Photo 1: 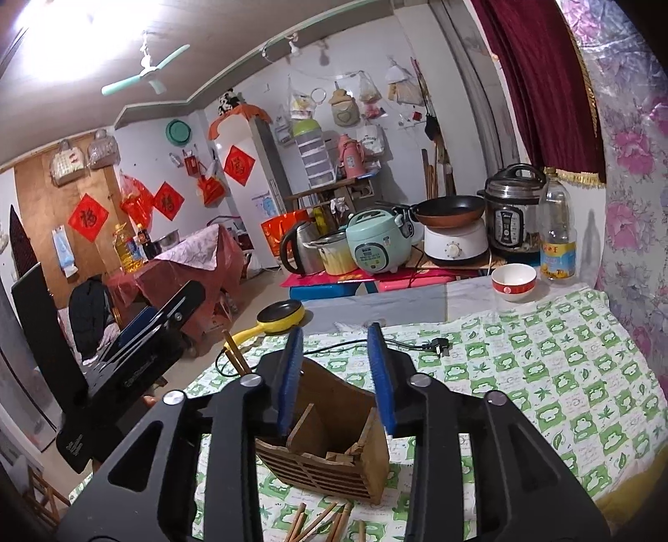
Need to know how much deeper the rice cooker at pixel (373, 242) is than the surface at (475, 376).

46.9 cm.

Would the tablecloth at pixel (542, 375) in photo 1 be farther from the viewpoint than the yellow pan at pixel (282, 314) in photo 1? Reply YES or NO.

NO.

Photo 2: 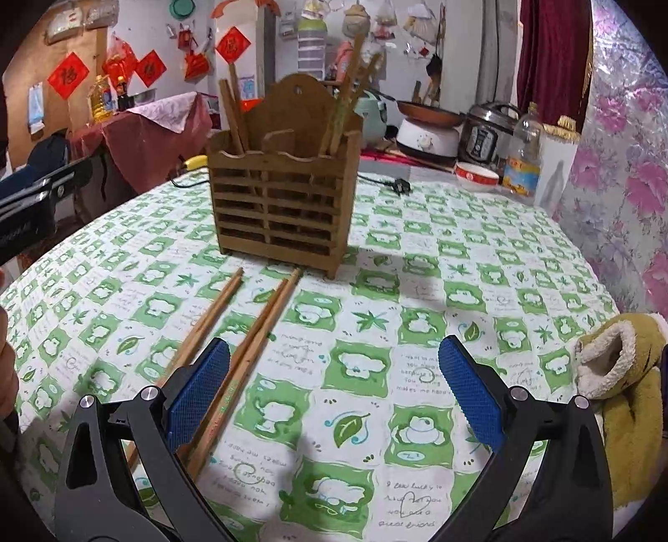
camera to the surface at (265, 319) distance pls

20.4 cm.

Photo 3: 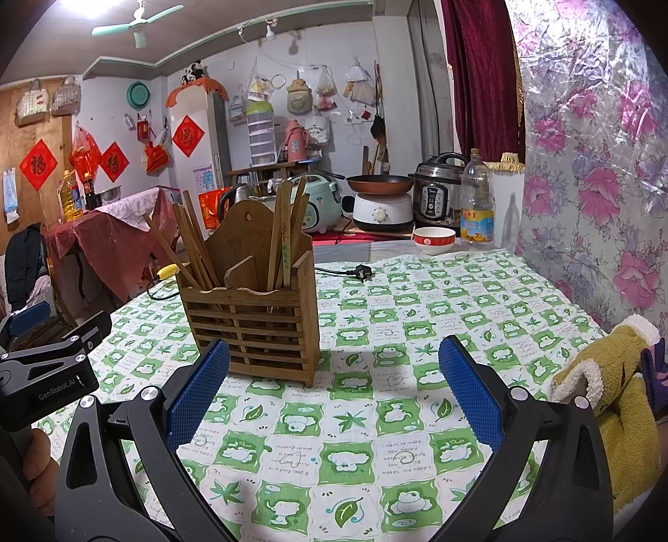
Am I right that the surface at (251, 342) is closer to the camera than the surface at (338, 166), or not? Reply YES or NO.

YES.

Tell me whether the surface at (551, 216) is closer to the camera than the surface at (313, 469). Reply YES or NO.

NO.

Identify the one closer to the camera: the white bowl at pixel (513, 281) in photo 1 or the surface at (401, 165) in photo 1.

The white bowl at pixel (513, 281) in photo 1.

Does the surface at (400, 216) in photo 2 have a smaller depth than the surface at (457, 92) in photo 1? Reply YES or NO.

YES.

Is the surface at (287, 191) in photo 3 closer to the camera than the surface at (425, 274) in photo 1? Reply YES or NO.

YES.

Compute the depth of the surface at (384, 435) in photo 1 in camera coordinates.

22.5 cm.

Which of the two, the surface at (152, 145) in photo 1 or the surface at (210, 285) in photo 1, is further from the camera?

The surface at (152, 145) in photo 1.

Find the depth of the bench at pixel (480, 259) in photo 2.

29.6 cm.

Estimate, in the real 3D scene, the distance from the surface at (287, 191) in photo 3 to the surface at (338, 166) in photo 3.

237.2 cm.

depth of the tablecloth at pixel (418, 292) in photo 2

24.2 cm.

